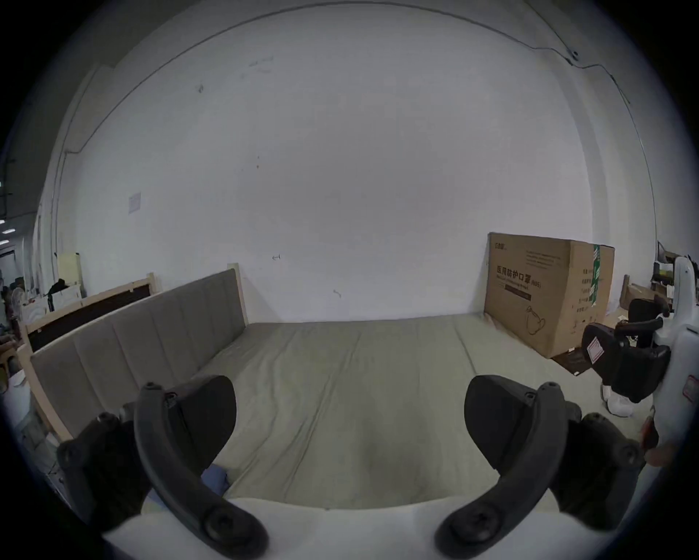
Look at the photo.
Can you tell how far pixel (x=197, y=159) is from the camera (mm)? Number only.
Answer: 976
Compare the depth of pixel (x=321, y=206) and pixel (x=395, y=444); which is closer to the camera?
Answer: pixel (x=395, y=444)
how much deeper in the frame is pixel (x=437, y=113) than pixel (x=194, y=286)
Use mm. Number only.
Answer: 149
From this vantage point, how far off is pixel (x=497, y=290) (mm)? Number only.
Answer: 1004
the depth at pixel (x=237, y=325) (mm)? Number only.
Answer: 1043
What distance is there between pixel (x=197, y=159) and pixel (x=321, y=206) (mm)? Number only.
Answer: 957
